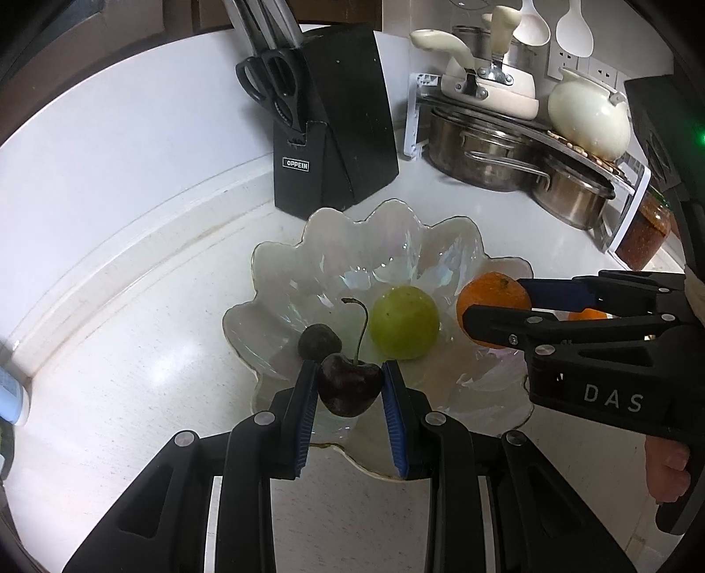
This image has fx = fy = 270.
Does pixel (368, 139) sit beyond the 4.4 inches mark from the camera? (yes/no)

Yes

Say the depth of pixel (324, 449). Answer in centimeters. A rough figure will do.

Approx. 15 centimeters

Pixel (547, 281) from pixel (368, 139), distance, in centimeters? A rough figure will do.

Approx. 25 centimeters

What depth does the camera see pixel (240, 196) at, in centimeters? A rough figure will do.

Approx. 31 centimeters

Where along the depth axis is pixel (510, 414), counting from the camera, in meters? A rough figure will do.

Approx. 0.11 meters

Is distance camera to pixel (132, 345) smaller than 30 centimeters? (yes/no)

Yes

